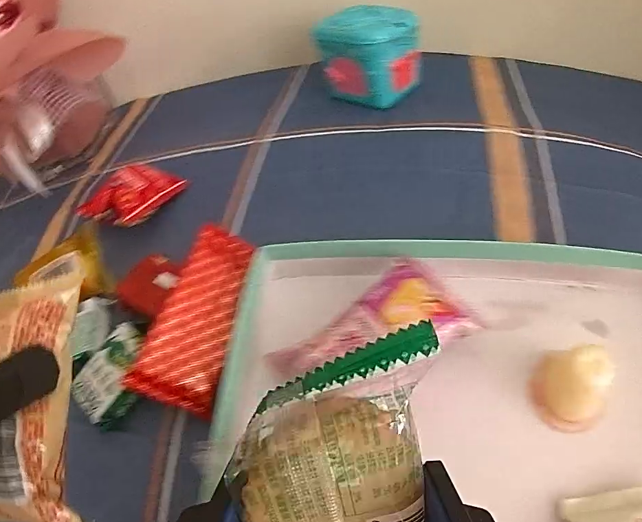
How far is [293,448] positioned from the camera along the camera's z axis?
0.090 meters

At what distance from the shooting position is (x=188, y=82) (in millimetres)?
515

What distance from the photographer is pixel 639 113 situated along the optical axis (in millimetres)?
339

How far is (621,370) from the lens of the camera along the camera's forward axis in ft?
0.645

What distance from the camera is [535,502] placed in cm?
16.6

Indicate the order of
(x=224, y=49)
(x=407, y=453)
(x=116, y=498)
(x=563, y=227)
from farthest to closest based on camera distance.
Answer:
(x=224, y=49) > (x=563, y=227) > (x=116, y=498) > (x=407, y=453)

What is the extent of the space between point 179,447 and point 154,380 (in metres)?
0.044

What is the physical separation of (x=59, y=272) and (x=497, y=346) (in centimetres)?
31.8

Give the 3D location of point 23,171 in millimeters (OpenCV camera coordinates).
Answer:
(-328, -121, 383)

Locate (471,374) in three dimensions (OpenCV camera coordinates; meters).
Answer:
(0.083, 0.060, 0.216)

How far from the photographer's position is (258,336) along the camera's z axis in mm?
249

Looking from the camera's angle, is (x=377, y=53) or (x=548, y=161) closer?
(x=548, y=161)

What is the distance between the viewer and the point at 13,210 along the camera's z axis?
1.531 feet

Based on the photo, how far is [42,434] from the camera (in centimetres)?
11.6

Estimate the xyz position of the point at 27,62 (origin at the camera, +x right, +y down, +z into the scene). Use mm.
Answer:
(-264, -203, 292)

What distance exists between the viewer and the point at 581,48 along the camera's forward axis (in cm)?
38.4

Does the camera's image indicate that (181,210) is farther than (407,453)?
Yes

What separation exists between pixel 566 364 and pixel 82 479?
0.301 meters

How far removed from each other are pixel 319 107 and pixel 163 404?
0.307 m

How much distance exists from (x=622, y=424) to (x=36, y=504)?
27.8 cm

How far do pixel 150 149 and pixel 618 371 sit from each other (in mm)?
467

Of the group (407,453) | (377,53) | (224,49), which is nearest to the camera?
(407,453)

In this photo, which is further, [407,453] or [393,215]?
[393,215]
